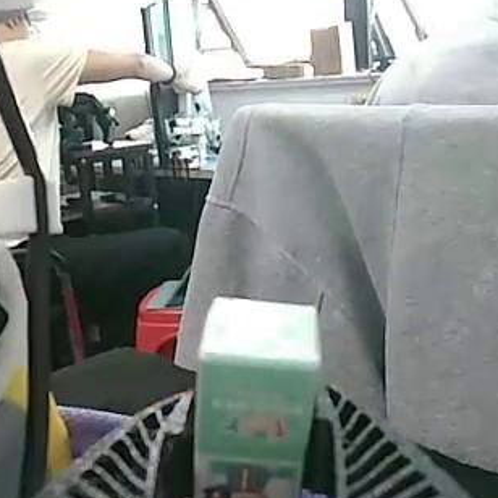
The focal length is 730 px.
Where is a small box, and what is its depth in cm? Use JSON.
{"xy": [243, 448], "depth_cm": 11.8}
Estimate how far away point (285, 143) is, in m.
0.564
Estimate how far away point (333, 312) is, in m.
0.566
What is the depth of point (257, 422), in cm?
11.6
